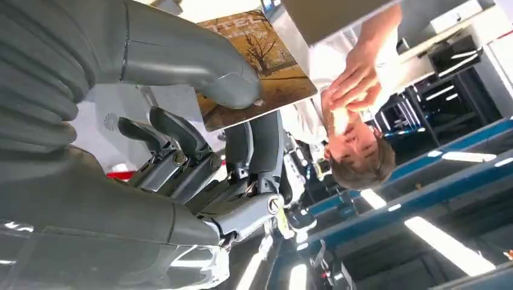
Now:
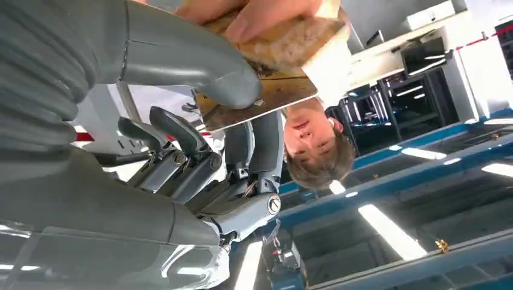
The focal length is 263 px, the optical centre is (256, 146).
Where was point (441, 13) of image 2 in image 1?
[466, 12]
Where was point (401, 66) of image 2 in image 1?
[430, 69]
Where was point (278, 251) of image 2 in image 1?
[327, 274]
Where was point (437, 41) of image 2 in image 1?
[465, 40]
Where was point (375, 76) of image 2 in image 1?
[405, 83]
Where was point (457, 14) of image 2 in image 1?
[484, 10]
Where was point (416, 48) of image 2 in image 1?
[444, 49]
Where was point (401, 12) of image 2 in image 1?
[423, 18]
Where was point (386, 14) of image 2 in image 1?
[406, 22]
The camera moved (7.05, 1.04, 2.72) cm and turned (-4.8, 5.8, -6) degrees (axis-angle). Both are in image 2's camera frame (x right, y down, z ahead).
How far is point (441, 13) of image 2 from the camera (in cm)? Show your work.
In image 1: (466, 12)
Lens distortion: small
Corrected for the turn = (466, 12) rotated by (4.8, -5.8, 6) degrees = (446, 16)
Parallax in x = 446 − 441 = 5 px, too small to triangulate
Estimated depth ≈ 222.4 cm
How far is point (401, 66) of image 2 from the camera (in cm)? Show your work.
In image 1: (430, 69)
Lens distortion: small
Corrected for the turn = (430, 69) rotated by (4.8, -5.8, 6) degrees = (405, 67)
Parallax in x = 405 − 401 = 4 px, too small to triangulate
Estimated depth ≈ 265.5 cm
